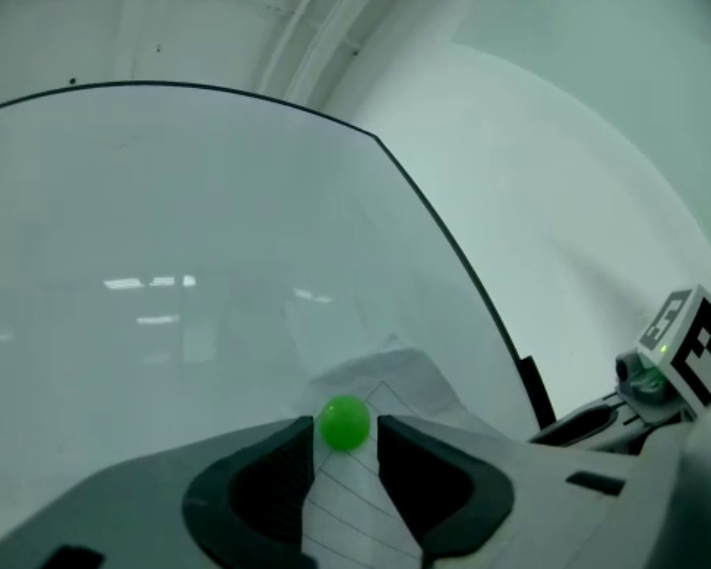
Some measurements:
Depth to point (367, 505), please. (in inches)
3.5
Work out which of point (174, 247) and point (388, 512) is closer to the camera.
point (388, 512)
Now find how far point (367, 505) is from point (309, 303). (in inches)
5.2
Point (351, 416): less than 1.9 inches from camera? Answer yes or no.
No
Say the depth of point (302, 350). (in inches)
5.0
